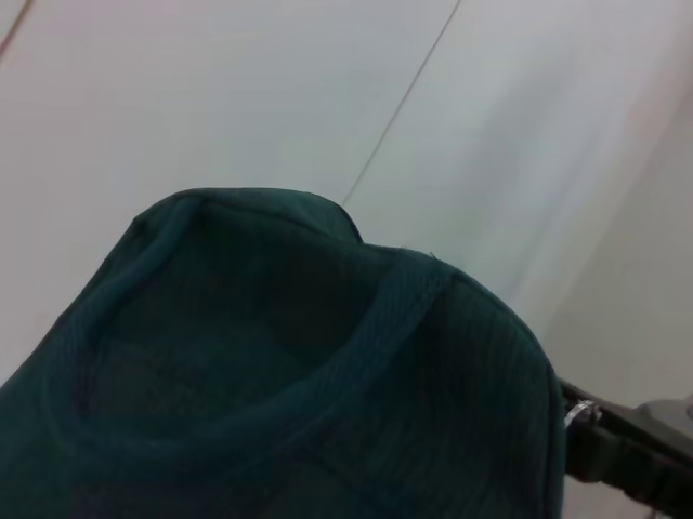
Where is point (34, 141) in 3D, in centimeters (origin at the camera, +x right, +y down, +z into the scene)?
(-18.0, -7.2, 39.2)

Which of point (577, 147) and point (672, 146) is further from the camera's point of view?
point (672, 146)

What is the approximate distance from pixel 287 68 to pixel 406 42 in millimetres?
157

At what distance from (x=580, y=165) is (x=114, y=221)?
3.096ft

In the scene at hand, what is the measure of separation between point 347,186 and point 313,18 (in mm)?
181

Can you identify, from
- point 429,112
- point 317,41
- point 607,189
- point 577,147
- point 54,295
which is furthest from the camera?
point 607,189

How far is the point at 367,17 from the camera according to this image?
22.26 inches

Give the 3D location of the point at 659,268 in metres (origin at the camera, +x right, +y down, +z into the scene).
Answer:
(0.739, 0.015, 1.537)

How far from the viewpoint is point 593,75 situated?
3.378ft

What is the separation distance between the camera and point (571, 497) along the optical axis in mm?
1443

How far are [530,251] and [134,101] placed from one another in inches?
35.36

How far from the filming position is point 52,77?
383mm

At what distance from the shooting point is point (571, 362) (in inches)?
61.16

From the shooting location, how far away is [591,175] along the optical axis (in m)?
1.262

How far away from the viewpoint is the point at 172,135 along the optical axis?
0.466 metres

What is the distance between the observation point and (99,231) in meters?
0.456

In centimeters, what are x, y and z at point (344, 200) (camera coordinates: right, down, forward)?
(0.5, -6.3, 66.3)

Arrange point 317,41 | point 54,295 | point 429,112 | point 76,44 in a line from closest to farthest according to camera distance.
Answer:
1. point 76,44
2. point 54,295
3. point 317,41
4. point 429,112

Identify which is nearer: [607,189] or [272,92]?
[272,92]

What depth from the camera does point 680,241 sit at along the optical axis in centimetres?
153.3

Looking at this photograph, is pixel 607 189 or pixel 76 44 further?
pixel 607 189

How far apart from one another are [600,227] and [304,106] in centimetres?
111.8

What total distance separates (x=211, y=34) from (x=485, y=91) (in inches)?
16.78
